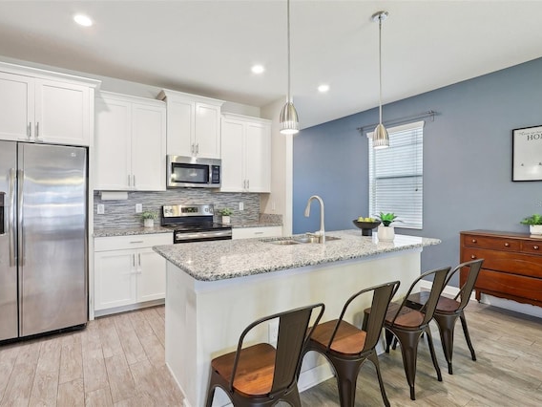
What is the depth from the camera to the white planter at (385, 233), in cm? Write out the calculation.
Edges: (377, 233), (395, 233)
Actual span across the line of sight ≈ 15.1 cm
Span in pixels = 395 - 377 = 18 px
Focal length ≈ 300 px
Distance from the camera = focal length * actual span / span in pixels = 300 * 15.1 / 18 = 251.7 cm
